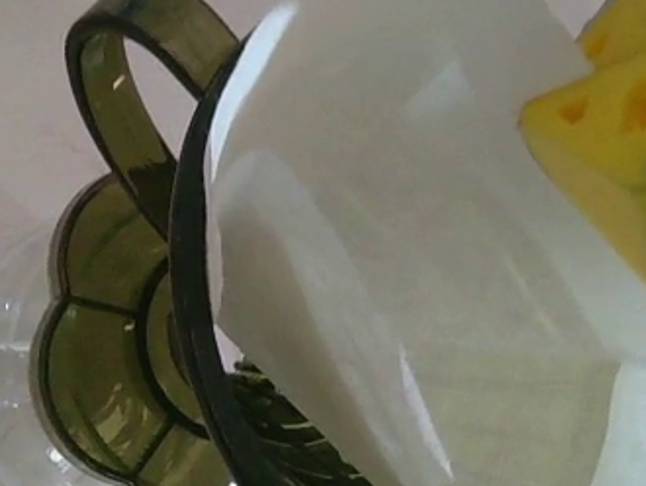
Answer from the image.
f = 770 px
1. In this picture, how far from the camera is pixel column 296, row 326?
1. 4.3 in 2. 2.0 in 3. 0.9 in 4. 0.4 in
1
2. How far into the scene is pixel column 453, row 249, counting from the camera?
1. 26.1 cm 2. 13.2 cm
2
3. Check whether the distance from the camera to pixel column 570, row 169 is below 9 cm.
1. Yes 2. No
2
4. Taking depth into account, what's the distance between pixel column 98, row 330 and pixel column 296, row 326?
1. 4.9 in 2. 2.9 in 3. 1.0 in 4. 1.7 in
2
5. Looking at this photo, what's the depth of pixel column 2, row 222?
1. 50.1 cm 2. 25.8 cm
2
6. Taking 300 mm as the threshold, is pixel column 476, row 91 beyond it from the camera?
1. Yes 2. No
2
